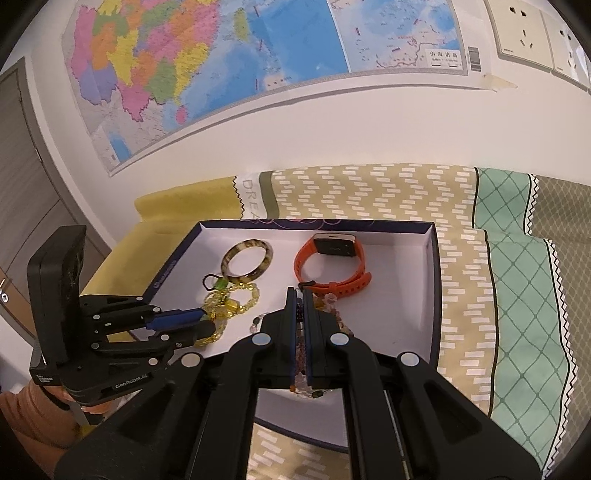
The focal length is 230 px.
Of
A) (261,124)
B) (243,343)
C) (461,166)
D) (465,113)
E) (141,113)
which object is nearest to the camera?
(243,343)

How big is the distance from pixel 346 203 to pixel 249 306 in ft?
0.576

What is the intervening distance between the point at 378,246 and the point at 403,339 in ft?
0.311

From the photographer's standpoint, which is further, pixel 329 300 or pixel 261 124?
pixel 261 124

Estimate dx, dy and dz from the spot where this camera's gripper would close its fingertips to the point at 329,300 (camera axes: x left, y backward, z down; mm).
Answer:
(-24, -45, 13)

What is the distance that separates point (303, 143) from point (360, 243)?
0.154 metres

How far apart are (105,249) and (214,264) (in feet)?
4.662

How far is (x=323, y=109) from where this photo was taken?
240 millimetres

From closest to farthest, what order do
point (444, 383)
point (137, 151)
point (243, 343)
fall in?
point (444, 383), point (243, 343), point (137, 151)

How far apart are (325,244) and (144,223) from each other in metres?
0.489

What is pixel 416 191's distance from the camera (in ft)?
0.787

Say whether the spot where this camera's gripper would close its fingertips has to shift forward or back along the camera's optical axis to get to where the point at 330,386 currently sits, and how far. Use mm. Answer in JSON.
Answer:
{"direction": "back", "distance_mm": 62}

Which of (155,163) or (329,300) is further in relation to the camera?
(155,163)

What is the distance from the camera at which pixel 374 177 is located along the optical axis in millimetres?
252

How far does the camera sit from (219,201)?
1.247 feet

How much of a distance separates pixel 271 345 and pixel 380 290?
13.4 cm

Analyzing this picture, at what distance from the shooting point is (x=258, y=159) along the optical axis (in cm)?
32.5

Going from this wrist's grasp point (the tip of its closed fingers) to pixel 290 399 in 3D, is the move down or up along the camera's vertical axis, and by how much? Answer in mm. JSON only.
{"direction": "down", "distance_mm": 83}

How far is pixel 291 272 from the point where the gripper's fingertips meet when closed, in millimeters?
97

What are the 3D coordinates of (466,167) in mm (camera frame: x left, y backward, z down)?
(-198, -204, -82)

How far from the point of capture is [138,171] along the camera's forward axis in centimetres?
47.0

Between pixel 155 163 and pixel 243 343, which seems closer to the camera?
pixel 243 343

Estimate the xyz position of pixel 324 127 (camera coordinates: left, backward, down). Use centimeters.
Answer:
(-3.3, -25.6, -13.6)

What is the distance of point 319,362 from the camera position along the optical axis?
7.1 centimetres

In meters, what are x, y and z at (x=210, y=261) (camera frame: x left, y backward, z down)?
(0.111, -0.273, 0.030)

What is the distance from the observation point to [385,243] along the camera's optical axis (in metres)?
0.209

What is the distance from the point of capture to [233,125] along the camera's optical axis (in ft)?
0.976
